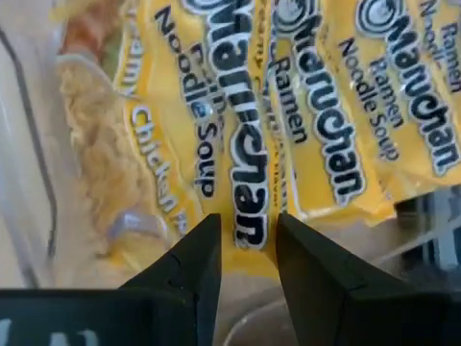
| the yellow packets at x=295, y=106 alignment move from the tool axis | 1.9 centimeters to the right and 3.8 centimeters up |
| tool tip to the yellow packets at x=295, y=106 along axis | 3.0 centimeters |
